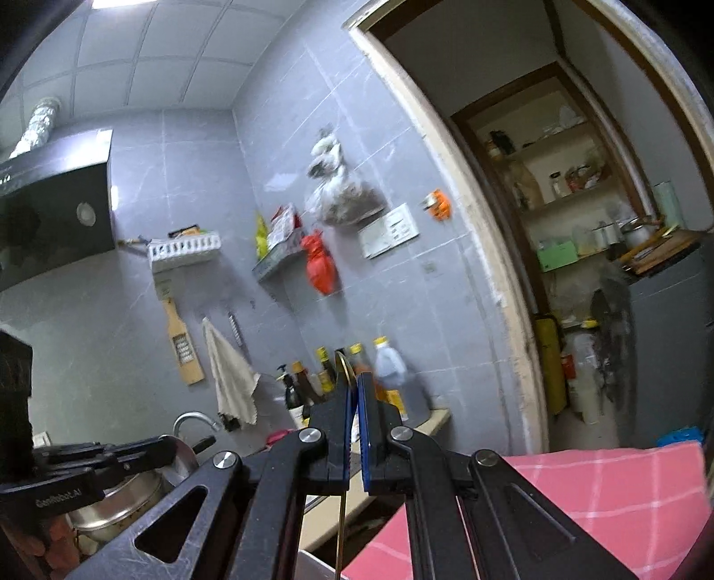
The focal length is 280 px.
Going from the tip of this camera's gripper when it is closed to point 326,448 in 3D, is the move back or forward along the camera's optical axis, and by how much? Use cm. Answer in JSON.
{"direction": "back", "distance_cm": 5.2}

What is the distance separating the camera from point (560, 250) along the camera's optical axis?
1199 millimetres

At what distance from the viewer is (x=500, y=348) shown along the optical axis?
0.556 metres

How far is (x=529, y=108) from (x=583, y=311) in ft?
4.567

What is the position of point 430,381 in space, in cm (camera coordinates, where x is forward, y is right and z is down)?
(70.5, 21.1, 19.1)

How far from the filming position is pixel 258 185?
3.340 ft

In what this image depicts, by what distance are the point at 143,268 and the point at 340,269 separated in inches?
26.13

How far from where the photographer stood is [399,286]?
0.698m

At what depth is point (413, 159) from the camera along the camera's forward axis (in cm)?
56.8

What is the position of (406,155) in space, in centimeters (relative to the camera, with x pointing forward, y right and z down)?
(57.5, 12.9, -37.5)

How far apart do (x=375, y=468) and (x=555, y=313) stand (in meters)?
1.917

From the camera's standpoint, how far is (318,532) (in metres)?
0.368

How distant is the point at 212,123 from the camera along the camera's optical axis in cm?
96.2

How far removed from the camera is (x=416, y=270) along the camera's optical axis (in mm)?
653

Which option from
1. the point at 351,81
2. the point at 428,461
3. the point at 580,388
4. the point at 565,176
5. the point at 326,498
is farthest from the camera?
the point at 565,176

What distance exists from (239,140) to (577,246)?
6.461 feet

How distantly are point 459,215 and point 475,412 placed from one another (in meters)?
0.492

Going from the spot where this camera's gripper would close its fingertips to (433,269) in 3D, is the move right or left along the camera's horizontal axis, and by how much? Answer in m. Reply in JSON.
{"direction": "right", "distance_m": 0.189}

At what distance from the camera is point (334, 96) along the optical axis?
2.117 ft

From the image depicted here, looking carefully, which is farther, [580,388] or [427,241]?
[580,388]

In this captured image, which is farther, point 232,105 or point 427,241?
point 232,105

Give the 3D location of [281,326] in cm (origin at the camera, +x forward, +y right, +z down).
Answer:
(101.3, -26.8, 5.8)

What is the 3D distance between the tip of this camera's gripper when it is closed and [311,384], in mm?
686

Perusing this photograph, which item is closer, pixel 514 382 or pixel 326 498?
pixel 326 498

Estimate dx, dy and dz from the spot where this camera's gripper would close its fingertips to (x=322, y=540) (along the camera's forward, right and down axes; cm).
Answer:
(22.7, -5.4, 36.8)

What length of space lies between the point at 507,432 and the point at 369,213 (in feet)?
2.194

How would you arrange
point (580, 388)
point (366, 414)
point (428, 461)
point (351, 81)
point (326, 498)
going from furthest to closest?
point (580, 388)
point (351, 81)
point (326, 498)
point (366, 414)
point (428, 461)
